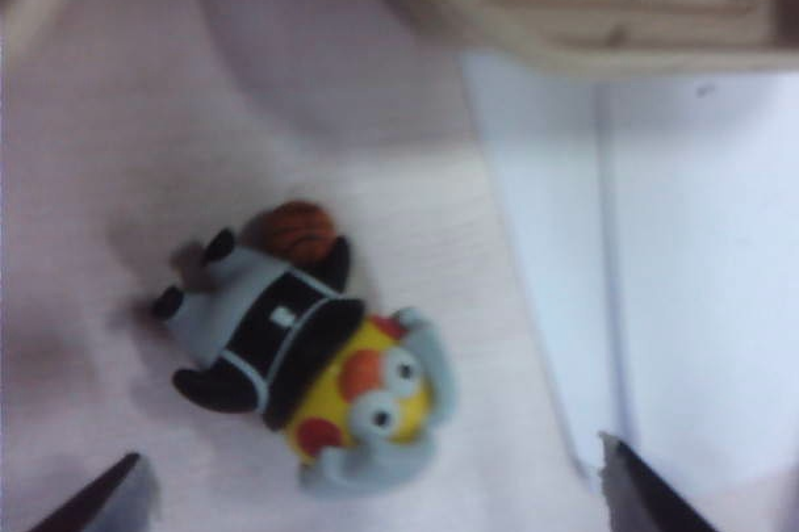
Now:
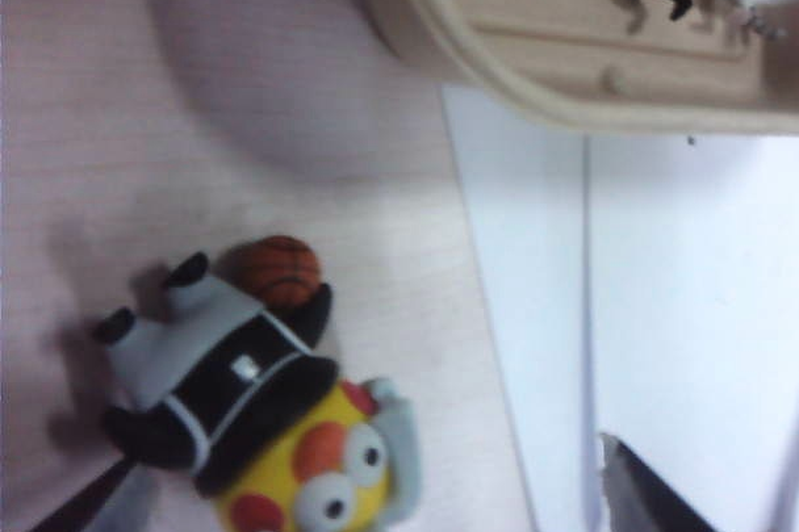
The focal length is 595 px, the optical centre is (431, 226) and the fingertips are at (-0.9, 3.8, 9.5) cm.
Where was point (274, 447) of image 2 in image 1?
[321, 378]
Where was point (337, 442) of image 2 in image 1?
[373, 364]
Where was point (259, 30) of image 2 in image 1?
[292, 16]
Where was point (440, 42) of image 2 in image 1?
[447, 9]
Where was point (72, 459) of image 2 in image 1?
[153, 419]
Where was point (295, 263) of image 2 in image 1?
[307, 223]
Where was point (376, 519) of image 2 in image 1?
[420, 423]
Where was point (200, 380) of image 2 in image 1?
[247, 333]
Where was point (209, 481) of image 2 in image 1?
[274, 415]
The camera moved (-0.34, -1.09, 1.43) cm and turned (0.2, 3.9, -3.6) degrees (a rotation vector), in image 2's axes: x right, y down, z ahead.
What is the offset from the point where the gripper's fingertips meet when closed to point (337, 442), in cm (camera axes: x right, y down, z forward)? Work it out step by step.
Same point in image 1: (373, 364)
Lens distortion: small
Without the rotation = (373, 364) rotated by (-0.2, -3.9, 3.6) degrees = (323, 362)
Parallax in y = 362 - 442 = -80 px
Pixels from centre = 362 - 226 = 136 px
Depth = (focal length * move down - pixels from centre * move ahead) / parallax = (595 * (-1.09) - 136 * 1.43) / (-80) = (-648.55 - 194.48) / (-80) = -843.03 / (-80) = 10.5 cm
Right of the camera = (x - centre x) * depth / focal length = (337 - 431) * 10.5 / 595 = -1.7 cm
Down from the camera = (y - centre y) * depth / focal length = (442 - 226) * 10.5 / 595 = 3.8 cm
From the fingertips = (right, down, depth) - fingertips = (-1.7, 3.8, 10.5) - (-0.9, 3.8, 9.5) = (-0.8, 0.0, 1.0) cm
Would closing now pinch that exact spot? maybe
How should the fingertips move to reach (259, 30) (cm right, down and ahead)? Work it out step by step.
Same point in image 1: (292, 16)
Lens distortion: small
Without the rotation = (292, 16) rotated by (-0.2, -3.9, 3.6) degrees = (263, 5)
Parallax in y = 5 - 30 = -25 px
Pixels from centre = 5 - 226 = -221 px
Depth = (focal length * move down - pixels from centre * move ahead) / parallax = (595 * (-1.09) - (-221) * 1.43) / (-25) = (-648.55 - (-316.03)) / (-25) = -332.52 / (-25) = 13.3 cm
Right of the camera = (x - centre x) * depth / focal length = (259 - 431) * 13.3 / 595 = -3.8 cm
Down from the camera = (y - centre y) * depth / focal length = (30 - 226) * 13.3 / 595 = -4.4 cm
From the fingertips = (right, down, depth) - fingertips = (-3.8, -4.4, 13.3) - (-0.9, 3.8, 9.5) = (-2.9, -8.2, 3.8) cm
Would closing now pinch that exact spot? no
